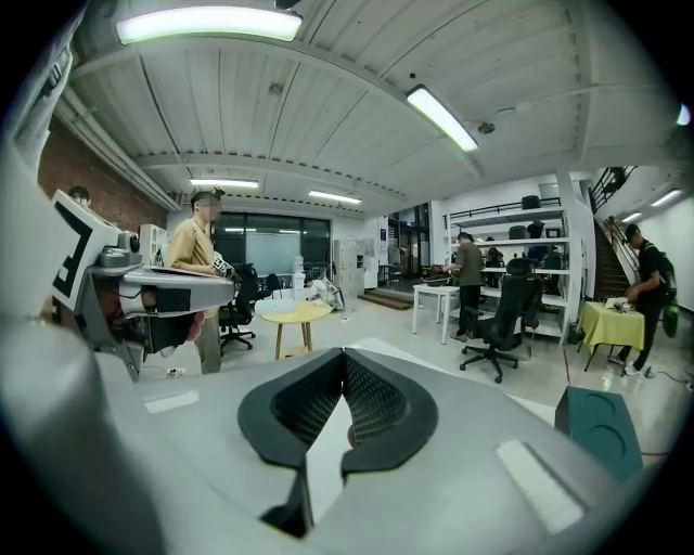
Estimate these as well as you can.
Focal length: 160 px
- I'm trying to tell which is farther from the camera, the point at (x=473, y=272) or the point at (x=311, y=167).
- The point at (x=311, y=167).
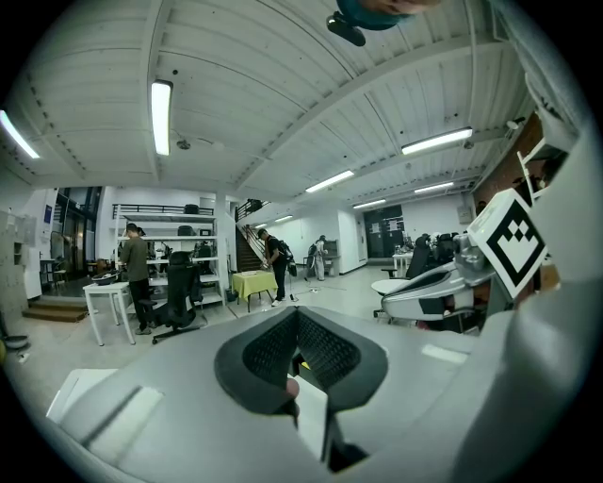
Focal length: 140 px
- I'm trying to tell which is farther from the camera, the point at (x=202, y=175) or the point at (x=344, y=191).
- The point at (x=344, y=191).
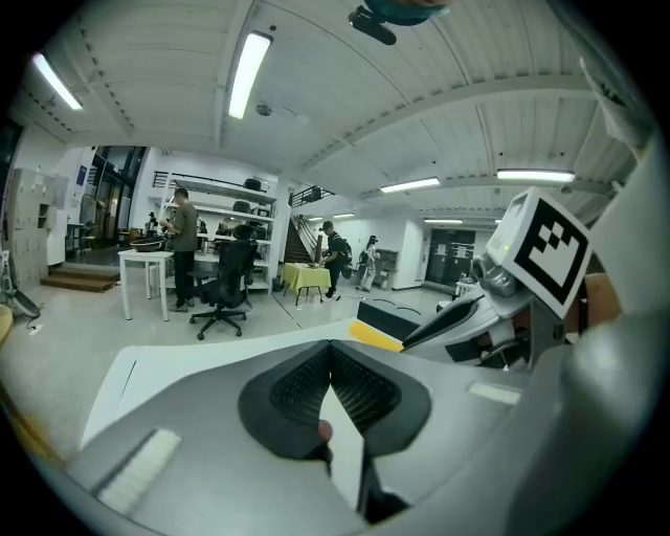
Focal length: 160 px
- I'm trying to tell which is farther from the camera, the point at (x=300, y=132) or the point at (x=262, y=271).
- The point at (x=262, y=271).
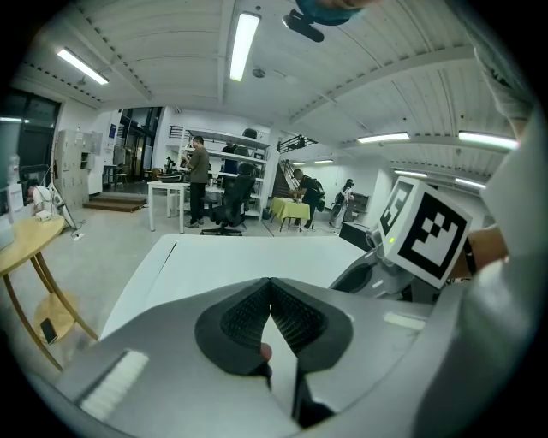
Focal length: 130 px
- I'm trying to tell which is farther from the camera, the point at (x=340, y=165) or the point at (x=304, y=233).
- The point at (x=340, y=165).
